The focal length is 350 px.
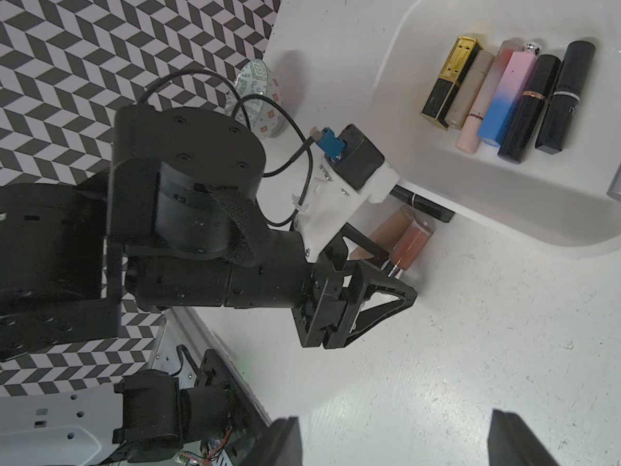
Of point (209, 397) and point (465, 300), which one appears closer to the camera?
point (465, 300)

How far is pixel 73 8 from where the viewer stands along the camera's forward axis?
54.5 centimetres

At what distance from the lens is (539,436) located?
0.222 meters

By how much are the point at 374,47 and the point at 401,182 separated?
0.771 ft

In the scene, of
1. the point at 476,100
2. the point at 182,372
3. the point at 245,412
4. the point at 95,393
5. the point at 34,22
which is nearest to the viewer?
the point at 476,100

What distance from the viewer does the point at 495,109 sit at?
10.50 inches

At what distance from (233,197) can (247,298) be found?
94 millimetres

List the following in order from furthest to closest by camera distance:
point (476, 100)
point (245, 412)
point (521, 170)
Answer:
point (245, 412) > point (476, 100) > point (521, 170)

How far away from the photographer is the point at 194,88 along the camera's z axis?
2.163ft

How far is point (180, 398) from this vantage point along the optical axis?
0.477 meters

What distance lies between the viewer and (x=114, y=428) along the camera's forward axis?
41.2cm

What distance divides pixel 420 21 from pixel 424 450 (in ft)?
1.173

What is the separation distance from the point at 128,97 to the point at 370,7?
40.3 cm

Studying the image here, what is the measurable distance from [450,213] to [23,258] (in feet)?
0.926

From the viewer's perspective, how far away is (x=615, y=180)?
19.9 cm

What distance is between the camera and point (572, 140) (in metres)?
0.234

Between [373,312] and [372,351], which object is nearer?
[373,312]

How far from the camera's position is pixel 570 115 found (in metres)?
0.224

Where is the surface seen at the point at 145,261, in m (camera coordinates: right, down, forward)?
(-0.093, 0.016, 0.226)

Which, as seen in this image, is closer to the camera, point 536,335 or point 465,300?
point 536,335

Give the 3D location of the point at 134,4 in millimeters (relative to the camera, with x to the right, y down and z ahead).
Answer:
(-253, -318, 576)

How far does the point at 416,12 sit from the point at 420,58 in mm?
38

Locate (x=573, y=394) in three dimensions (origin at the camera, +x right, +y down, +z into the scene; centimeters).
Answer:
(17.9, 10.3, 21.0)
